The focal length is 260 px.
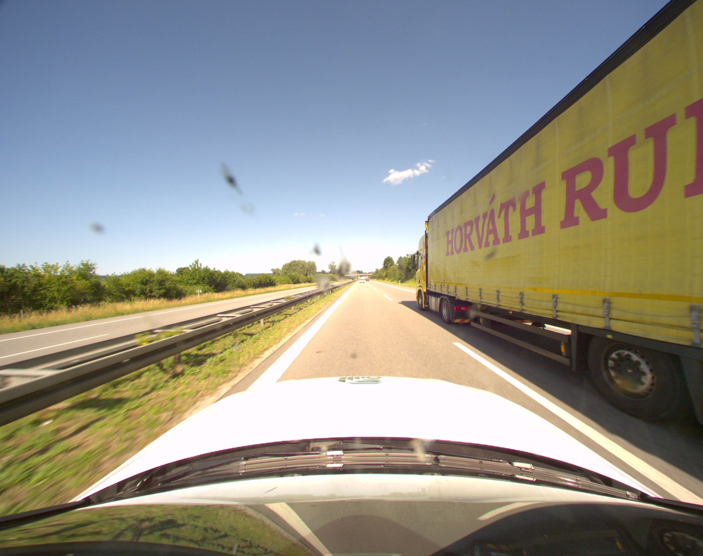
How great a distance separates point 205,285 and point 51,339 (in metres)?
36.1

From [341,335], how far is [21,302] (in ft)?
92.5

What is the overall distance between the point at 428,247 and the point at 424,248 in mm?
865

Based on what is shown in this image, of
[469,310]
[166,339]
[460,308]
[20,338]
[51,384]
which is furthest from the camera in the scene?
[20,338]

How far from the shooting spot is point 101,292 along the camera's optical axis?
26823 mm

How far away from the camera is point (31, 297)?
2032 centimetres

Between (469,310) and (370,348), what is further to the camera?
(469,310)

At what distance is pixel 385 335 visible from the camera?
271 inches

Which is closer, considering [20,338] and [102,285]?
[20,338]

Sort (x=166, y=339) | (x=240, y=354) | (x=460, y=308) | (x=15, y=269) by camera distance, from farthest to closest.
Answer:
(x=15, y=269), (x=460, y=308), (x=240, y=354), (x=166, y=339)

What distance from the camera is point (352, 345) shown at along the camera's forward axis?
19.5 ft

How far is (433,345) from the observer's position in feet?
19.2

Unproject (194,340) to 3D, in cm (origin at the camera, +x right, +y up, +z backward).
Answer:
(-278, -109, -454)

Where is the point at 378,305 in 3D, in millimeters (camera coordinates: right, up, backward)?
(1234, -1599, -14597)

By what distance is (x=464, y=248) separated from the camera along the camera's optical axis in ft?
23.2

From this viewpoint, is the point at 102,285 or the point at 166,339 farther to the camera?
the point at 102,285

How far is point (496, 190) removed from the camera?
18.2 ft

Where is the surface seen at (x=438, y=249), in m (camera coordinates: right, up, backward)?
(2.90, 0.92, -9.24)

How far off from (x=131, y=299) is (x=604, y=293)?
39422mm

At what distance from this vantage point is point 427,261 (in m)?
11.2

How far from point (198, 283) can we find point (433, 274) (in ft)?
137

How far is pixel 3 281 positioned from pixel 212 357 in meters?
25.1

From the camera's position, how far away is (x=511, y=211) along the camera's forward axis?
492cm
